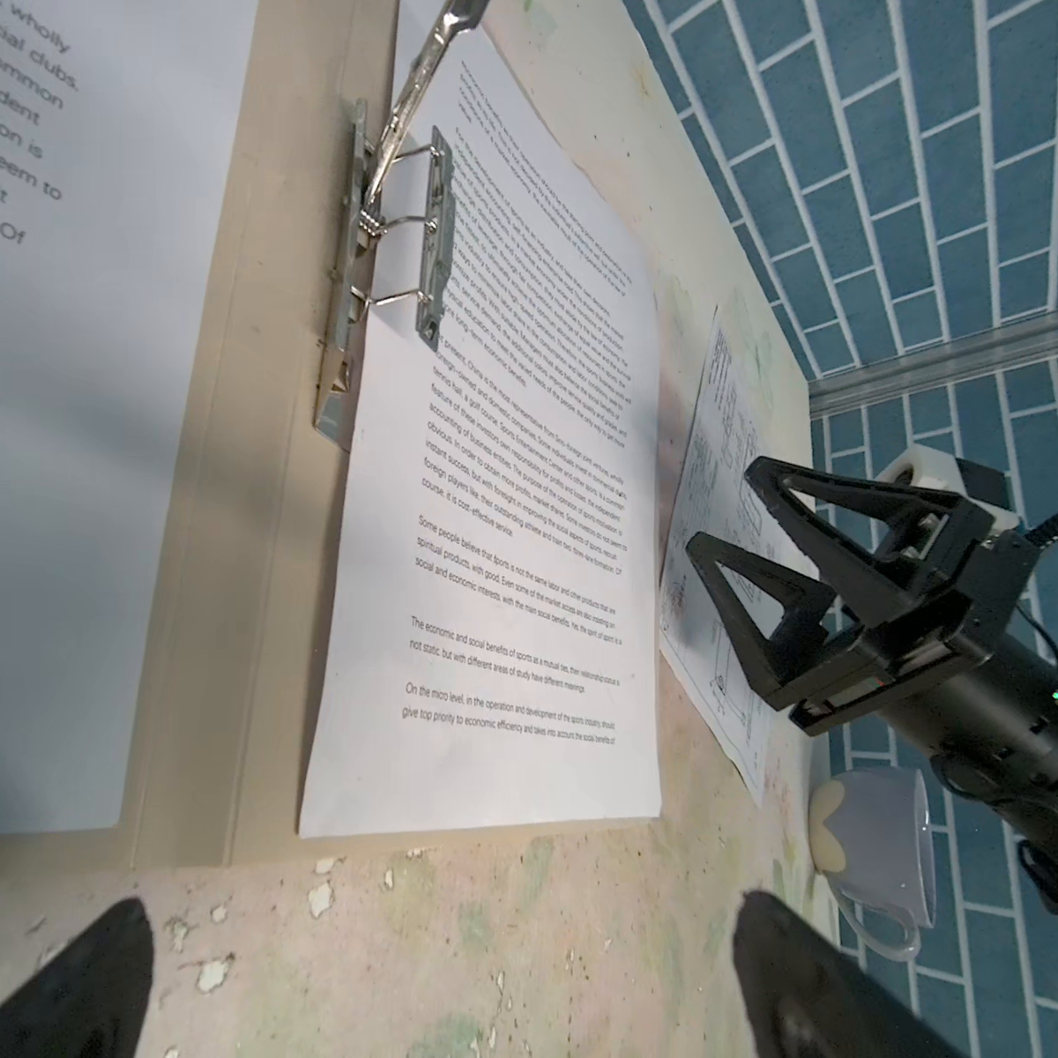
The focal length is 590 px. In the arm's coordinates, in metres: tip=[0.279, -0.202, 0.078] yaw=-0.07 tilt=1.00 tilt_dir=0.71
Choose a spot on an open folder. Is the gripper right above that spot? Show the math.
Open folder: at (248, 548)
Spot straight below the gripper: (217, 841)
Offset right in the picture ≈ 0.003 m
Offset up in the picture ≈ 0.065 m
Picture right, in the arm's axes = (cos(yaw), sin(yaw)) = (cos(-0.07), sin(-0.07)) = (0.998, -0.070)
Picture up, in the arm's axes = (-sin(yaw), cos(yaw)) = (0.070, 0.998)
Move = offset right · picture right + offset up · picture up = 0.003 · (0.998, -0.070) + 0.065 · (0.070, 0.998) = (0.008, 0.065) m
Goal = tip + move = (0.279, -0.202) + (0.008, 0.065) = (0.287, -0.137) m
Distance to move = √(0.008² + 0.065²) = 0.065 m
Lined up (within 0.02 m)? 0.065 ≥ 0.02, so no
